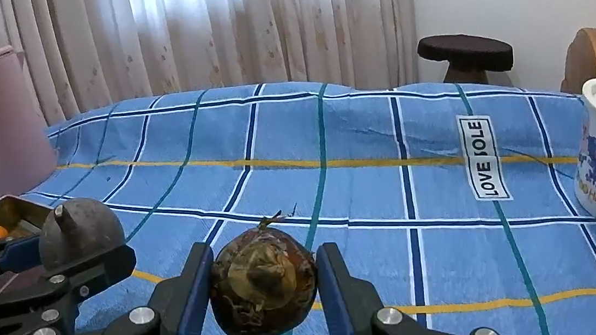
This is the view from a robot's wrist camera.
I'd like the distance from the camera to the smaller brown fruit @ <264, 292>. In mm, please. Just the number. 102
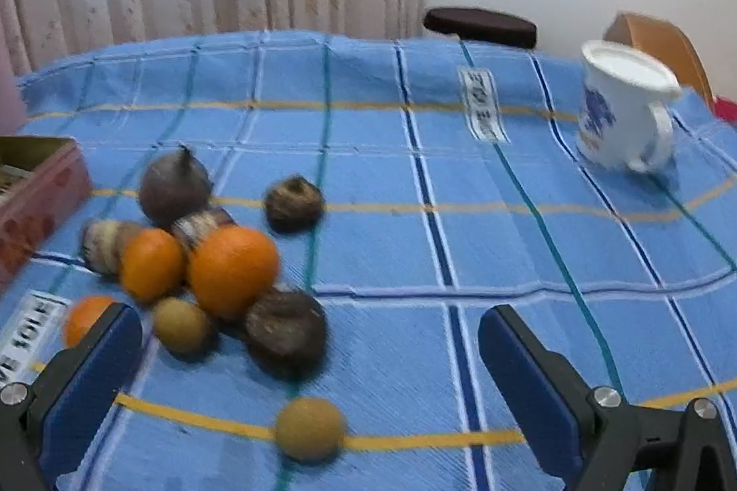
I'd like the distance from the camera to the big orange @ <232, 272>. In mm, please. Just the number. 178
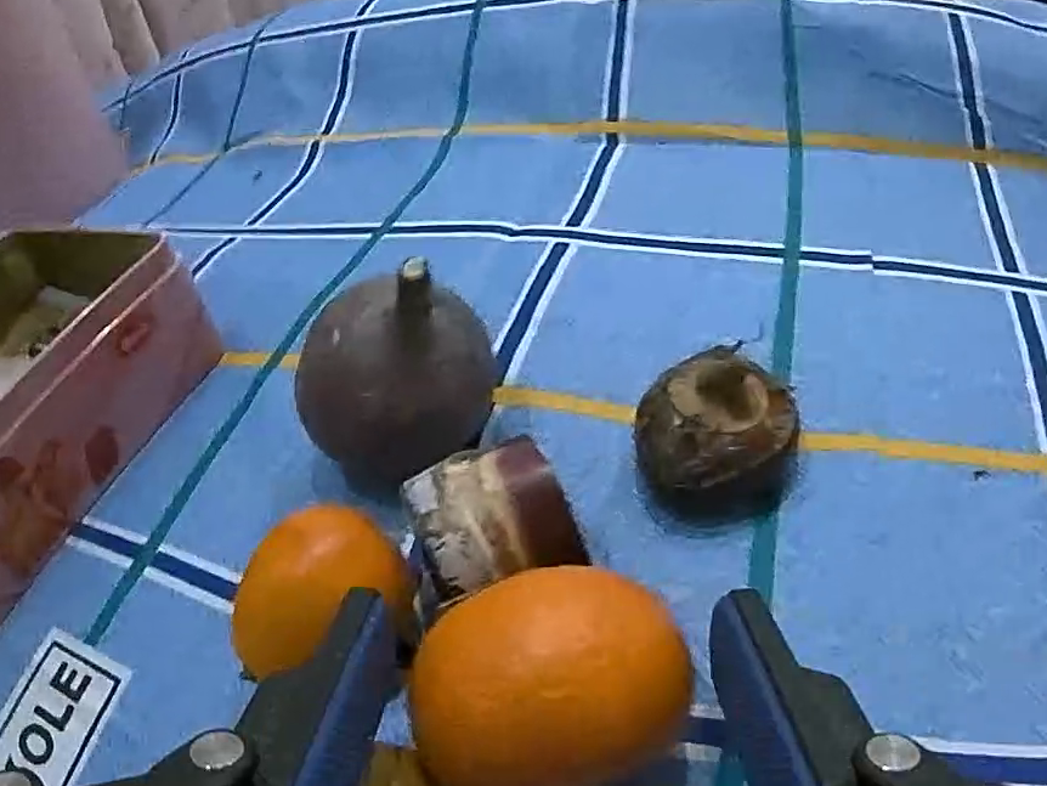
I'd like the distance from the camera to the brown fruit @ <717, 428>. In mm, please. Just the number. 157
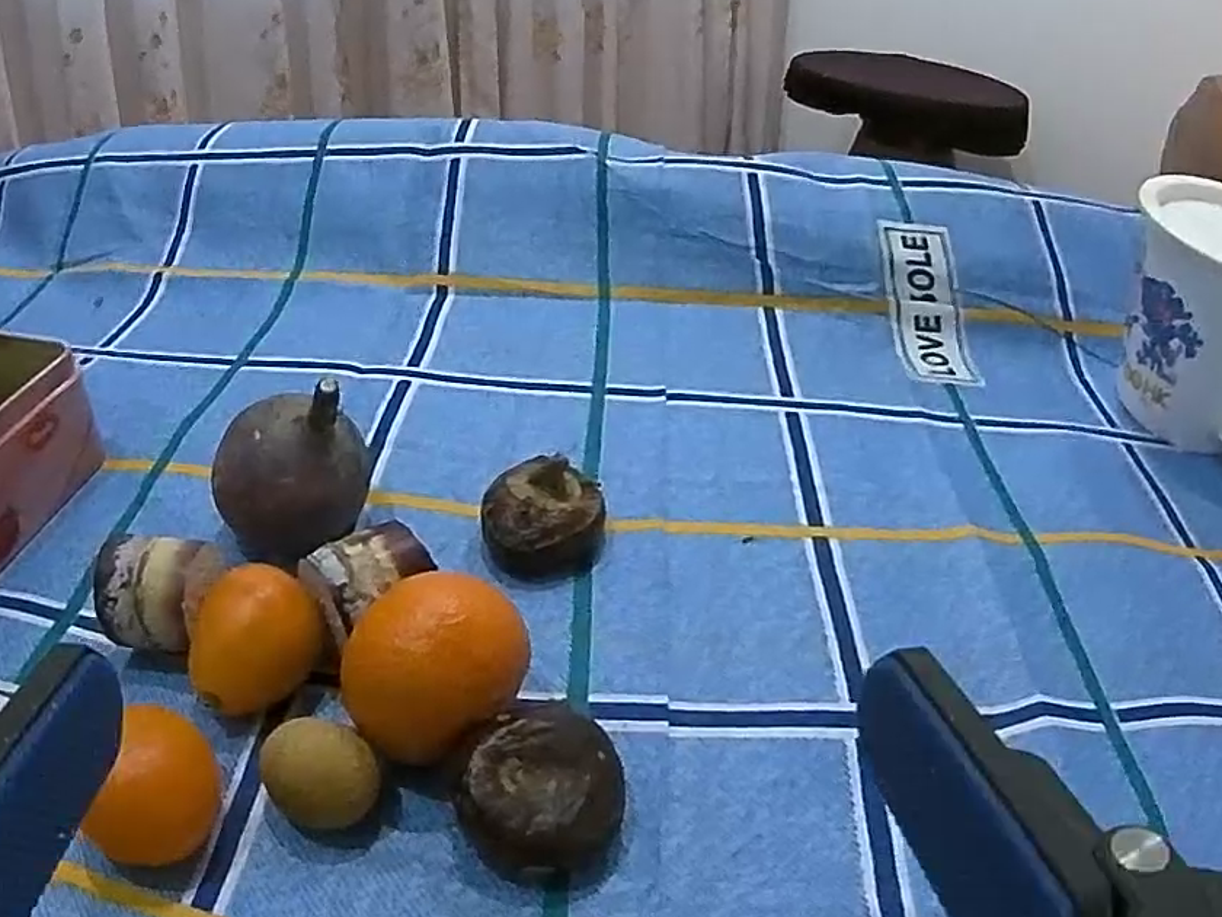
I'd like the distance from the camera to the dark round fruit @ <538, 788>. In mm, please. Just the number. 177
